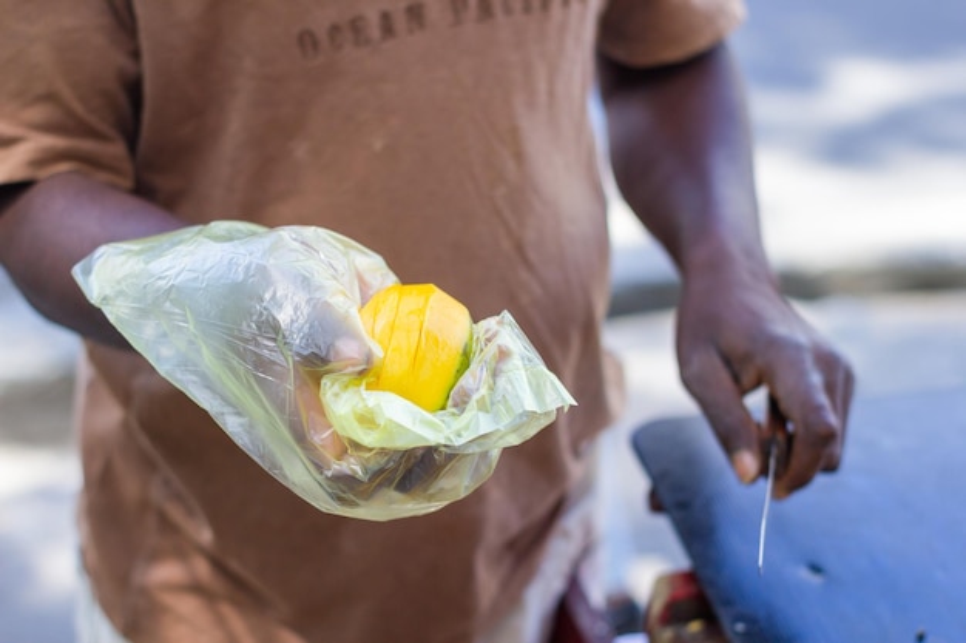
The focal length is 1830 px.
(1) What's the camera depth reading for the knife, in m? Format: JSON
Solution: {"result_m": 1.3}
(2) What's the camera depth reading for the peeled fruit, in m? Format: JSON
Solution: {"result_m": 1.1}
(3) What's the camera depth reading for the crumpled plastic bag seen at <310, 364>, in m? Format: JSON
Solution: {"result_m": 1.1}
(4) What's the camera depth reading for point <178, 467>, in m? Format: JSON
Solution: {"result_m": 1.3}
